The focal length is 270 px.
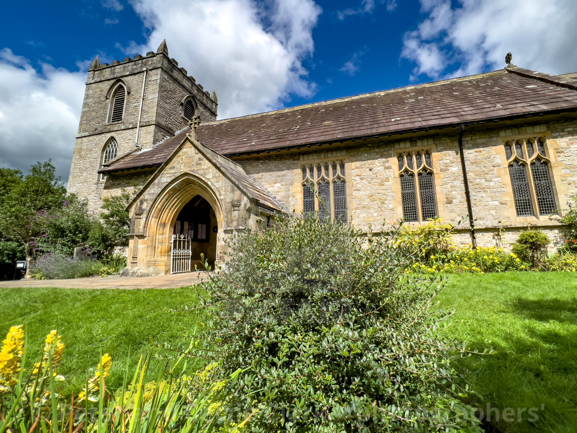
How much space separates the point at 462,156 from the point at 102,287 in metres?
11.9

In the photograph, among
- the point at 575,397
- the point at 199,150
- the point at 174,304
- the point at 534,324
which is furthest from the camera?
the point at 199,150

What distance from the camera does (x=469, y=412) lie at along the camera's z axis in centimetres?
186

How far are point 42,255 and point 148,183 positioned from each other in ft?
25.9

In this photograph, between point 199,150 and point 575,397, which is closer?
point 575,397

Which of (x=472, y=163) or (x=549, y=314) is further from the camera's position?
(x=472, y=163)

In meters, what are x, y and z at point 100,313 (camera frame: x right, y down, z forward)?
(-3.15, 1.62, 4.52)

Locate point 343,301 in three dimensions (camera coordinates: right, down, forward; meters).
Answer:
(0.38, 0.58, 1.84)

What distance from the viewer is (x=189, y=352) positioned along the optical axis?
201 centimetres

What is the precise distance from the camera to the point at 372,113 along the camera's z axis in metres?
12.5

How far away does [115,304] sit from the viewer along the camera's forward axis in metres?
4.93

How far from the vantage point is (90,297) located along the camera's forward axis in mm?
5352

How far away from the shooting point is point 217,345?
1.97 metres

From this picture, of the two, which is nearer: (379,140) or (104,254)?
(379,140)

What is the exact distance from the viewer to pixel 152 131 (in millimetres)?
18828

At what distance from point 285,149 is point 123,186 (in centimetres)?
888

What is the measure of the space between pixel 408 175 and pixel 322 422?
10.3 meters

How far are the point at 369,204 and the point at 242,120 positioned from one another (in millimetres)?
10392

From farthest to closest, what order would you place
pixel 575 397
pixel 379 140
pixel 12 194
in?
pixel 12 194 > pixel 379 140 > pixel 575 397

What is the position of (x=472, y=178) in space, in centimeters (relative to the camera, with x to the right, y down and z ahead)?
(657, -135, 964)

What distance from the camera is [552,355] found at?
9.27ft

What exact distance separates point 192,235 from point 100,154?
13.2 m

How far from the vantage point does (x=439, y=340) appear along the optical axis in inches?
72.1
